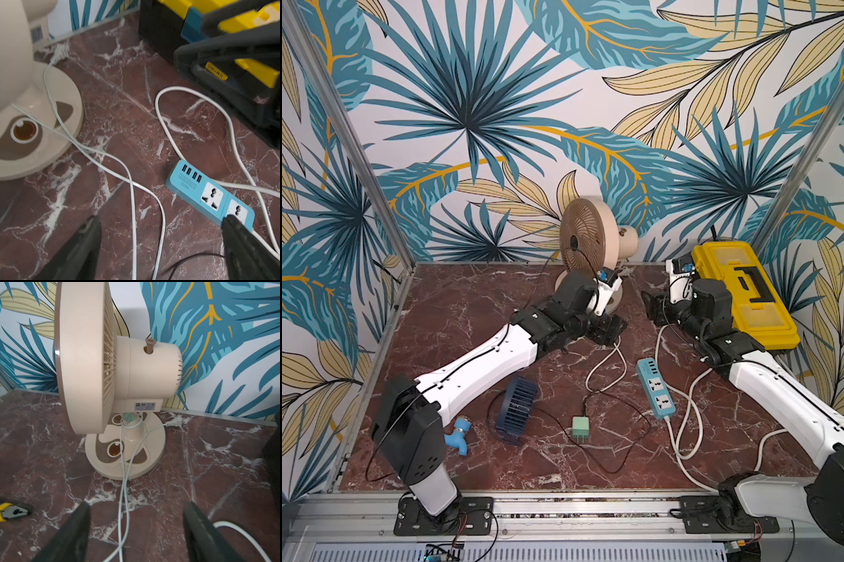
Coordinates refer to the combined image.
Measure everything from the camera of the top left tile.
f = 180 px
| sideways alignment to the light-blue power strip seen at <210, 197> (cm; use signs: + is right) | 8.6 |
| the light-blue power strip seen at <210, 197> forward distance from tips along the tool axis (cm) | 16.1 |
